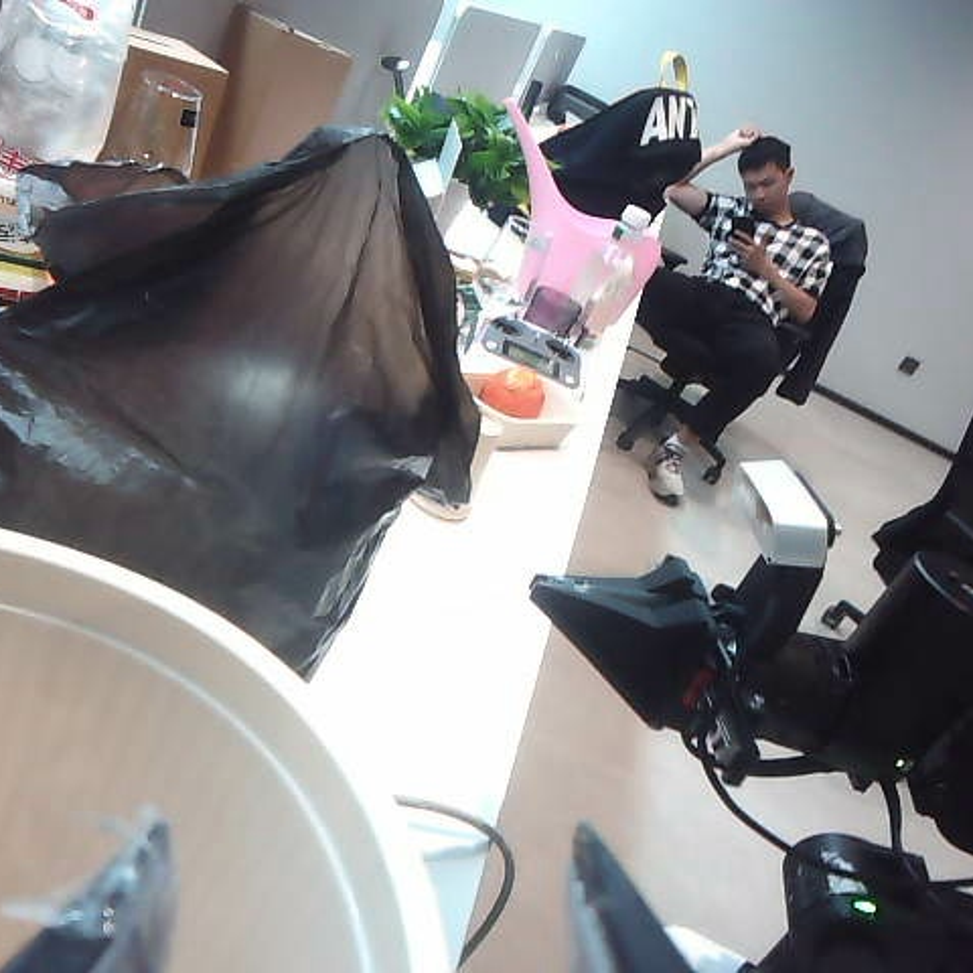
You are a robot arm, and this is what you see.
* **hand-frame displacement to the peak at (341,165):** Left: 3.8 cm, up: 1.7 cm, forward: 30.5 cm
